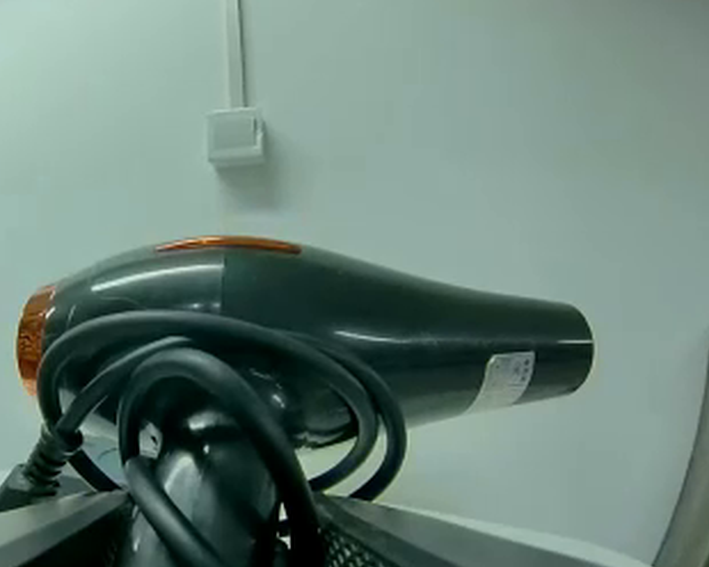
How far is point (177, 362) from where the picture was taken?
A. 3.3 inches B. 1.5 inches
A
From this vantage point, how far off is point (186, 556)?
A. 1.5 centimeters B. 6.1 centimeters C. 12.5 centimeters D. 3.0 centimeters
B
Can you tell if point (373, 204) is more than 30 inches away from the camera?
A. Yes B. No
B
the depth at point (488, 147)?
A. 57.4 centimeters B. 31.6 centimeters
A
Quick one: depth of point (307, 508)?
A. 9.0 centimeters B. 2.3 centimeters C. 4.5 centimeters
A
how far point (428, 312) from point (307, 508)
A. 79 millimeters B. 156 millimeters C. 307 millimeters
A
